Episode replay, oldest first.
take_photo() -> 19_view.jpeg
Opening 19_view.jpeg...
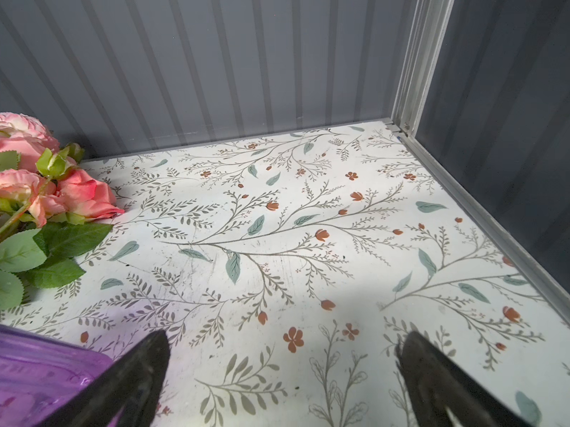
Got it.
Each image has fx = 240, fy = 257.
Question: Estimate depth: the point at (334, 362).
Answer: I'd estimate 18.1 centimeters.

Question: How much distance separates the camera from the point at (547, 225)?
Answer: Its depth is about 25.4 centimeters.

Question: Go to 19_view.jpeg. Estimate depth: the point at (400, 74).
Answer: 41.5 centimeters, roughly.

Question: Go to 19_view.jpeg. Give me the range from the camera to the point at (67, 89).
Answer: Roughly 37.8 centimeters from the viewpoint.

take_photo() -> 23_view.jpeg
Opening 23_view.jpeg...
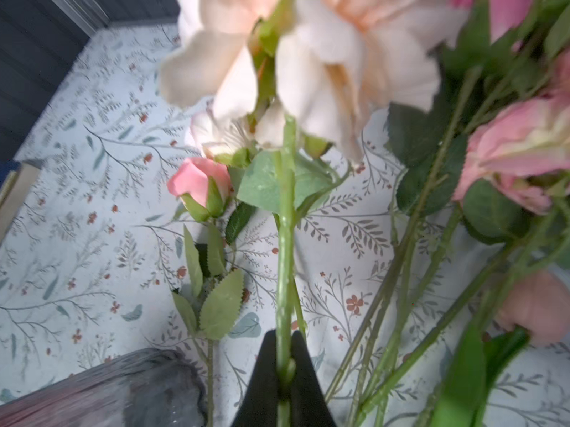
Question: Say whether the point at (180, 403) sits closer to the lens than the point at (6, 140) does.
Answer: Yes.

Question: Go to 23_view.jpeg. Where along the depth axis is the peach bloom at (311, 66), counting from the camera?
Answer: Roughly 5.9 centimeters.

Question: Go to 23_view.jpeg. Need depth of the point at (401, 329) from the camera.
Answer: Around 16.8 centimeters.

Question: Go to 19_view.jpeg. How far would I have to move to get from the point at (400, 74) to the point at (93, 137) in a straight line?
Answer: Roughly 55.8 centimeters.

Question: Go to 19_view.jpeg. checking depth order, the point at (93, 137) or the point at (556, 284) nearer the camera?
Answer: The point at (556, 284) is closer to the camera.

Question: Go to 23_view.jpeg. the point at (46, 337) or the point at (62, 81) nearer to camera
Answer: Should be the point at (46, 337).

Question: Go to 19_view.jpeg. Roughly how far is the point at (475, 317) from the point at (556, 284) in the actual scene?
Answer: Approximately 13.3 centimeters.

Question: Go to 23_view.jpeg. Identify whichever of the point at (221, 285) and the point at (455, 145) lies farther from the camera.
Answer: The point at (221, 285) is farther.

